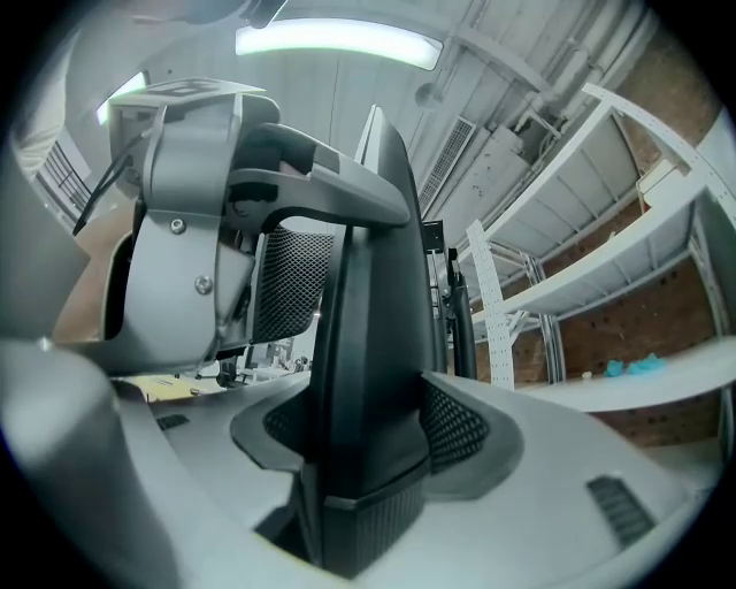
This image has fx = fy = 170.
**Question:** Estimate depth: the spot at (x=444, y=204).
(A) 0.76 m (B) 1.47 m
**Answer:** (B)

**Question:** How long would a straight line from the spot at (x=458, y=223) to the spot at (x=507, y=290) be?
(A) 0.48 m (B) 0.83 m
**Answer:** (B)

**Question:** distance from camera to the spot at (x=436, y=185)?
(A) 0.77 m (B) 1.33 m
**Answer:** (B)

